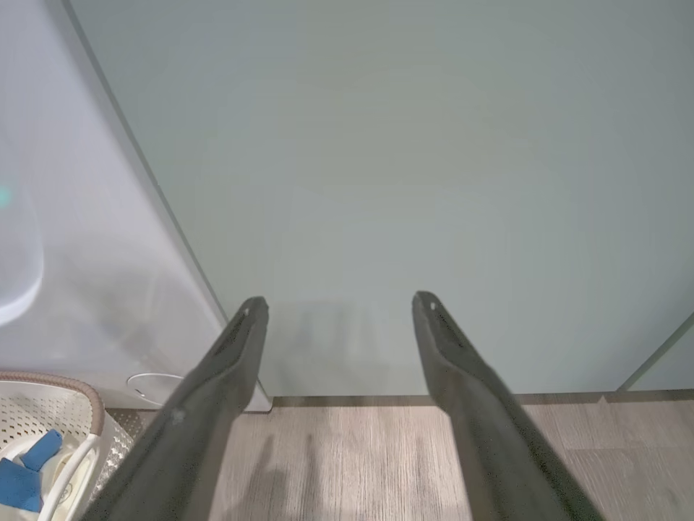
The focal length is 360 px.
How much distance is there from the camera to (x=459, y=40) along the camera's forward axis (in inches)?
6.09

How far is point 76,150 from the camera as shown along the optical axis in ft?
0.63

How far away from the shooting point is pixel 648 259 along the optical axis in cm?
25.5

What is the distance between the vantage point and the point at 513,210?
223 millimetres

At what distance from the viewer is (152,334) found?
1.069ft

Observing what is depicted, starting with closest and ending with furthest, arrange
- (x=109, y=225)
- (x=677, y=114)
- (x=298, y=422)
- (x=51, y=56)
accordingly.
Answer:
1. (x=51, y=56)
2. (x=677, y=114)
3. (x=109, y=225)
4. (x=298, y=422)

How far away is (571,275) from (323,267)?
0.19m

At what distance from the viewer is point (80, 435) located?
0.44 m

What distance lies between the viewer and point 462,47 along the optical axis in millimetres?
157

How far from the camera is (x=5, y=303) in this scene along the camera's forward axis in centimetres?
31.5

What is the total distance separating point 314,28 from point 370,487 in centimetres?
46.1

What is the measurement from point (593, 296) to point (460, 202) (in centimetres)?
16.0

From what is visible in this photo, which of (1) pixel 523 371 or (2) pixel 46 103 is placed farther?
(1) pixel 523 371

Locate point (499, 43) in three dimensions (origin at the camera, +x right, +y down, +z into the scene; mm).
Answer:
(69, -97, 156)

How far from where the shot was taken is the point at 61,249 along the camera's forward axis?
247mm

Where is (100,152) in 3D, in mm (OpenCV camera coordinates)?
(-139, -61, 193)

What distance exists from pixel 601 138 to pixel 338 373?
0.997 ft

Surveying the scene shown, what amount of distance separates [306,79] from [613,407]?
1.859 ft

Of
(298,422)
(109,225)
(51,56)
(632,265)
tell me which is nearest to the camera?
(51,56)

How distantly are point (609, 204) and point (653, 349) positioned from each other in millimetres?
227

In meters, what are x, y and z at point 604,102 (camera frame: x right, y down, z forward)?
(0.130, -0.080, 0.174)

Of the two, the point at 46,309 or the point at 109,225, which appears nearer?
the point at 109,225

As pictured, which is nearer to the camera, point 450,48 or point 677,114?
point 450,48
